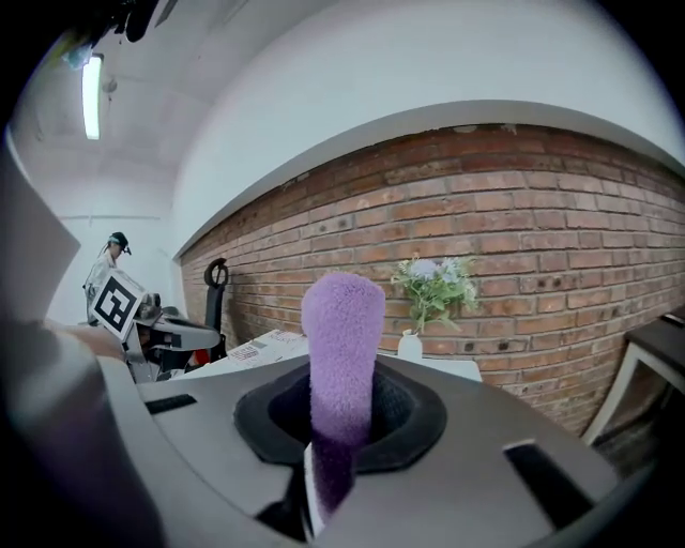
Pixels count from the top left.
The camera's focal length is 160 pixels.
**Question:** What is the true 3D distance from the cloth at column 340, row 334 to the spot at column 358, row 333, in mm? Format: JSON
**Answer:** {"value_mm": 8}

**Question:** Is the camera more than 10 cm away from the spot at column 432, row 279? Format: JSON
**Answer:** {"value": true}

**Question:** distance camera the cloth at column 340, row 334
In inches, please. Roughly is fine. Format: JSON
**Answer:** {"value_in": 3}

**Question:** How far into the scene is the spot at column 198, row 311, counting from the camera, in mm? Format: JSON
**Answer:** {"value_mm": 1560}

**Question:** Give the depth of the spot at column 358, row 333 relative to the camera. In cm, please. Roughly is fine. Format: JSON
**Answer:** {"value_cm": 7}

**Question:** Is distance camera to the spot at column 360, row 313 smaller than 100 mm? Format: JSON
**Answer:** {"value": true}

